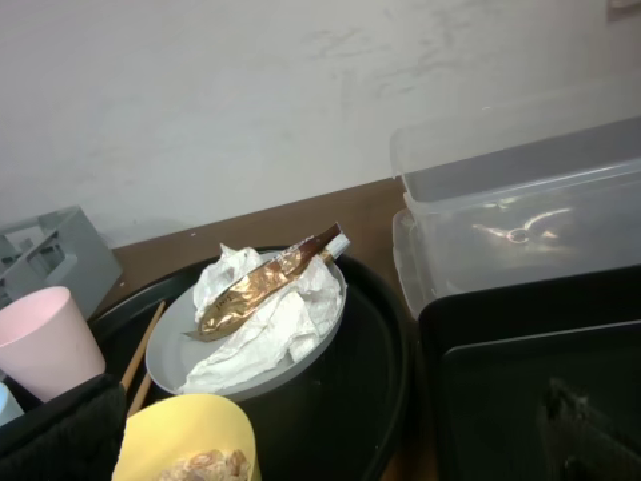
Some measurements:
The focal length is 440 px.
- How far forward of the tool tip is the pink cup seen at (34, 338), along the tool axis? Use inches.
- About 7.8 in
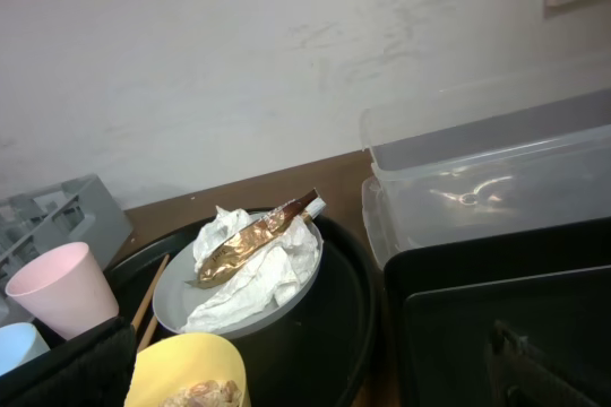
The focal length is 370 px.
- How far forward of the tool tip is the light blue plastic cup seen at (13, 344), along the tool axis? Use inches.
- About 5.5 in
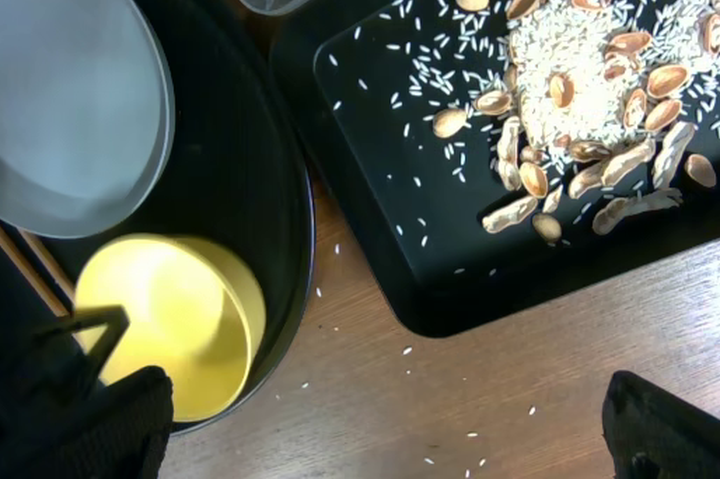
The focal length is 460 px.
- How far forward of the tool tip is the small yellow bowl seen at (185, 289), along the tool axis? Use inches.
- About 7.8 in
